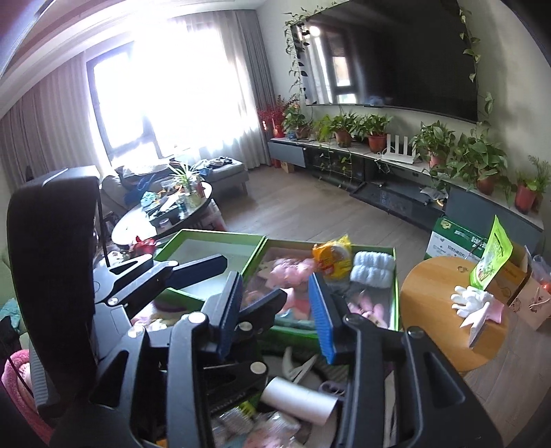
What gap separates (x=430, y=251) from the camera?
0.931 metres

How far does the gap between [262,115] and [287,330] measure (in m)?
2.458

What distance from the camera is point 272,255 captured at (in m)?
0.462

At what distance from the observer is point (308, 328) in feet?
0.914

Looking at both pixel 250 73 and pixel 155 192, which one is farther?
pixel 250 73

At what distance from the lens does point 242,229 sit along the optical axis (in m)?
1.645

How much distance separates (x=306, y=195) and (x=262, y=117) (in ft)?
3.638

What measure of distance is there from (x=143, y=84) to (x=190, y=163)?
122.5 cm

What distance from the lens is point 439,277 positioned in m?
0.460

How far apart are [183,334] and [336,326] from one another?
0.060 meters

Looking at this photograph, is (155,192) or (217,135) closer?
(155,192)

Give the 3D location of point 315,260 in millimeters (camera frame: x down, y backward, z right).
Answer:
(70, -410, 75)

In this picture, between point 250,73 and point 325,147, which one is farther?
point 250,73

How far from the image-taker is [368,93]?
127.1 cm

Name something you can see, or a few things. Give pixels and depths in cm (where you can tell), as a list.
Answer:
- green pouch [489, 258]
- round wooden side table [448, 310]: 37.3 cm
- dark coffee table [136, 225]: 109.5 cm

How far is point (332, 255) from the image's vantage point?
39.1cm

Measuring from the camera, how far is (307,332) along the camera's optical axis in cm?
26.7

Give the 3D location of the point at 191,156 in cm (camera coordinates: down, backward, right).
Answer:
(-82.4, -233.5, -103.7)
